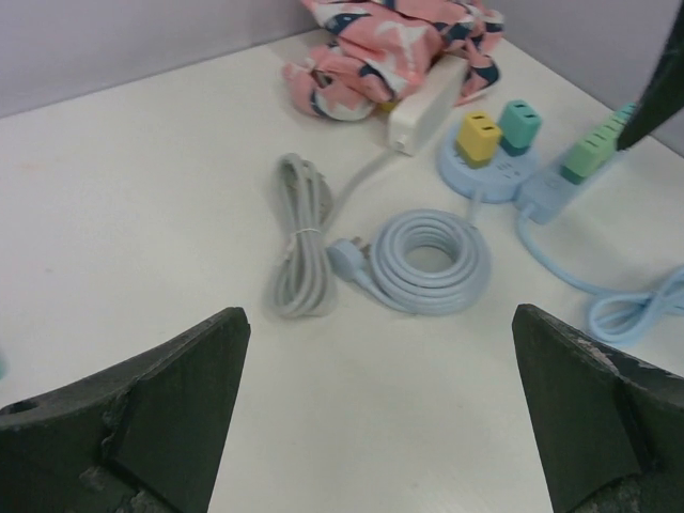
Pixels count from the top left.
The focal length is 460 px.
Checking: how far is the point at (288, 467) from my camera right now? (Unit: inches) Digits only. 13.1
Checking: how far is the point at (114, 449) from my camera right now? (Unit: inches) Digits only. 3.1
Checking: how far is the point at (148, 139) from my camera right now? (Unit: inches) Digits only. 20.6
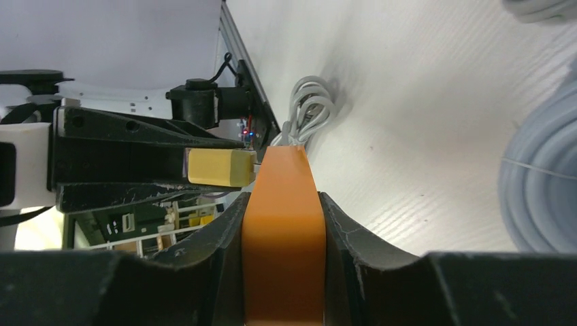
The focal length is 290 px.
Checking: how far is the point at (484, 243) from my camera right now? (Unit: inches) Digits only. 7.7
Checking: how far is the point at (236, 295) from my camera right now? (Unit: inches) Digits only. 3.8
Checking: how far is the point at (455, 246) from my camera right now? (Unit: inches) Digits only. 8.5
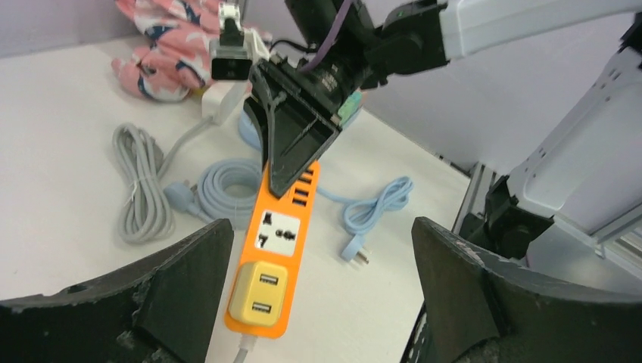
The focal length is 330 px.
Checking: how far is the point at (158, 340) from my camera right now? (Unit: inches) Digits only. 3.3
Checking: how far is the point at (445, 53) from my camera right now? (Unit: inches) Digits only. 12.2
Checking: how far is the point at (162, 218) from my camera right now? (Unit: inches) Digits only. 14.4
